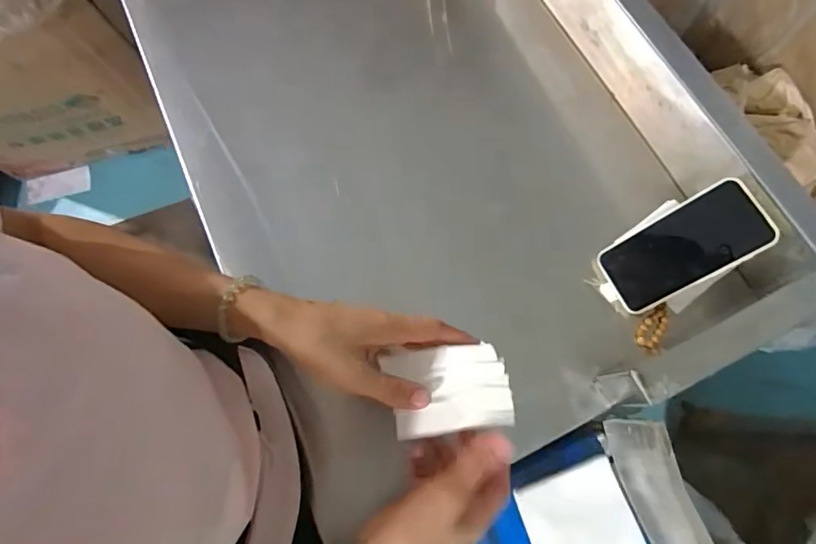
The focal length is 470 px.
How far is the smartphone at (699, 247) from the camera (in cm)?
47.5
